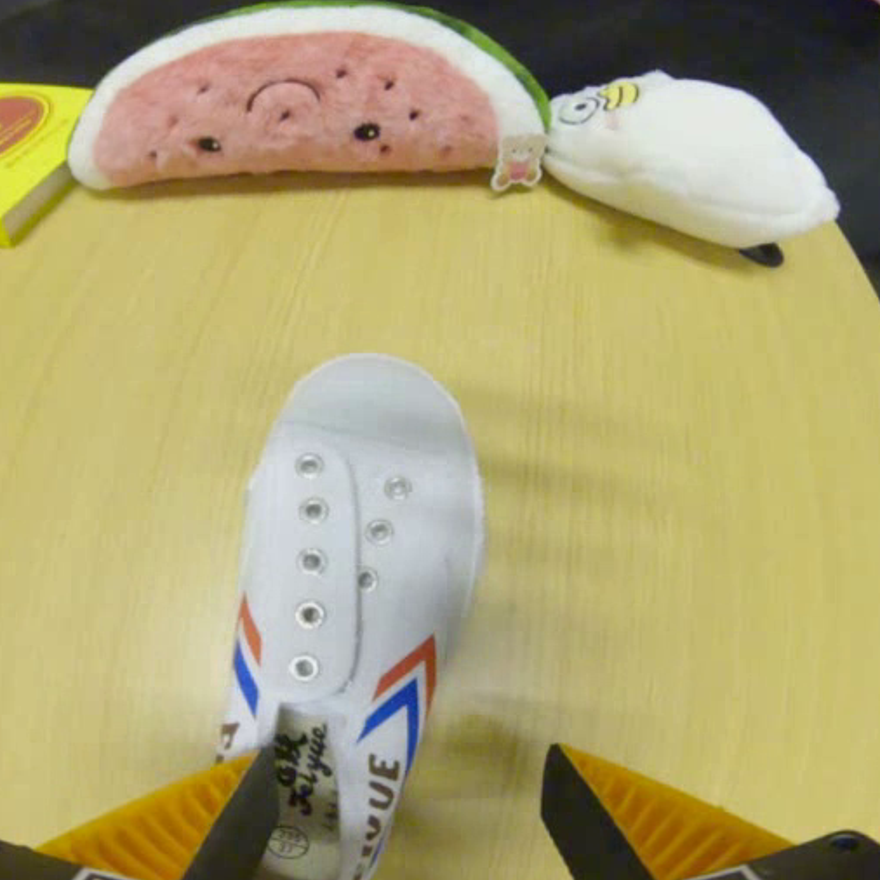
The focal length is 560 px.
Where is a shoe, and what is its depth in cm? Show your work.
Pixel: (352, 576)
Endpoints: (233, 644), (440, 668)
Apparent span = √((440 − 233)² + (668 − 644)²) = 208 px
Real span ≈ 6.7 cm
Depth = focal length × real span / apparent span = 560 × 6.7 / 208 = 18.0 cm
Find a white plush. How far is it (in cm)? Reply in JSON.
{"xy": [694, 160], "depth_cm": 22.1}
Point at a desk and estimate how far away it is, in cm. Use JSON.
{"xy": [686, 576], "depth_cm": 21.9}
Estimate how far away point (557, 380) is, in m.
0.252
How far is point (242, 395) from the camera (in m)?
0.239
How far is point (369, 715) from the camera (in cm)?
16.4
